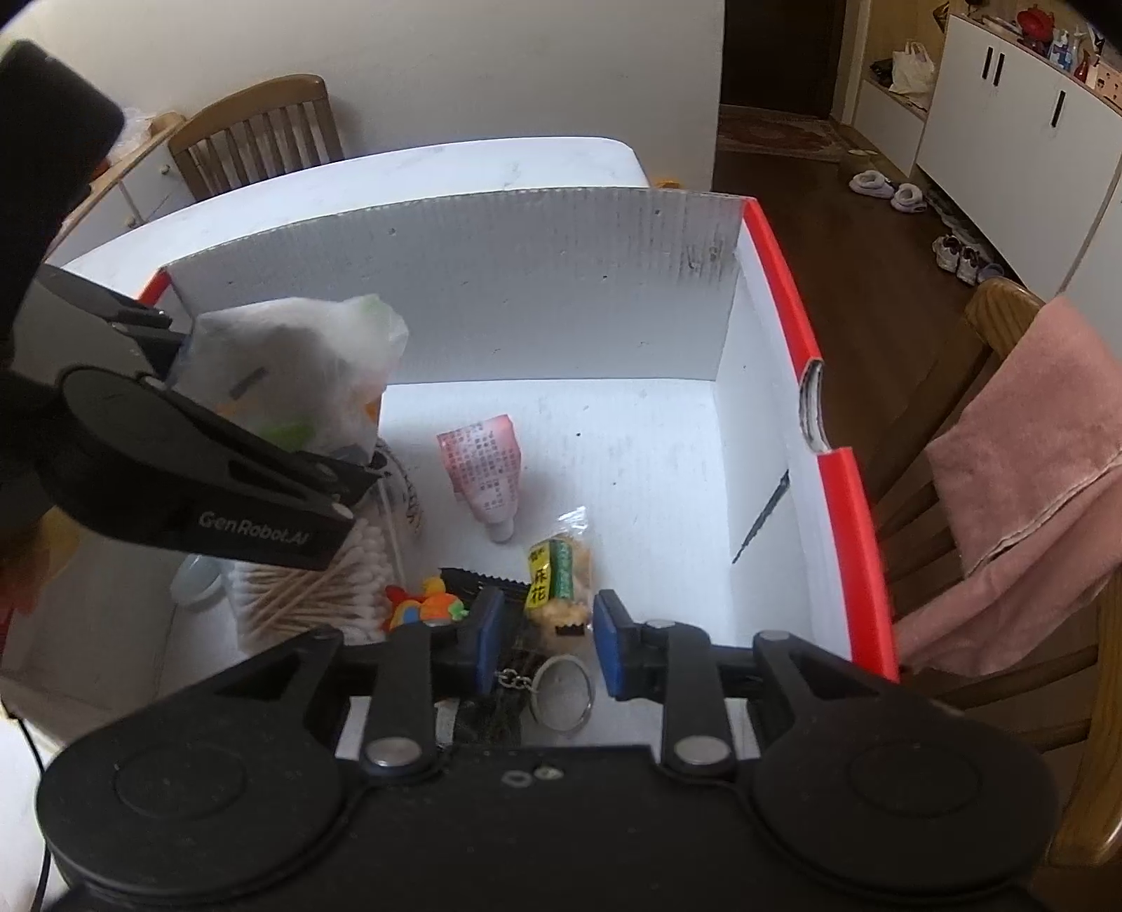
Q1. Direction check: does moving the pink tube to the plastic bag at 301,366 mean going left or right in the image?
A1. left

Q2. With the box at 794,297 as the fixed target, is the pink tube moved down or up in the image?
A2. up

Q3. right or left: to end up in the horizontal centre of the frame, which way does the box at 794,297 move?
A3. left

